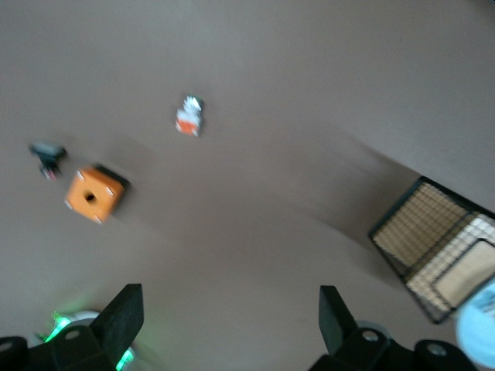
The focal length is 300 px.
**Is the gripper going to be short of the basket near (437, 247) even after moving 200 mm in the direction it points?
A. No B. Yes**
B.

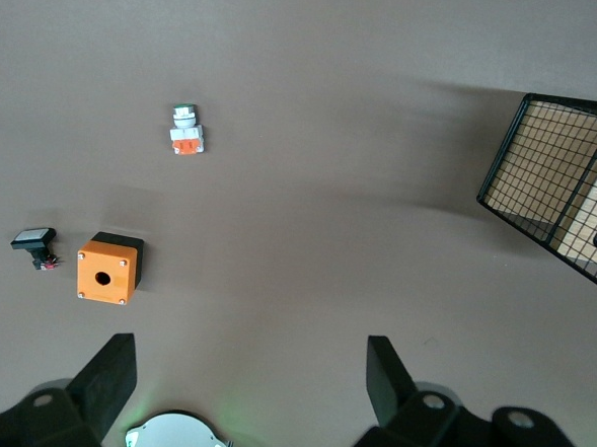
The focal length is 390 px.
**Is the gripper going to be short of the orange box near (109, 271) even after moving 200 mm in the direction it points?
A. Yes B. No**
A.

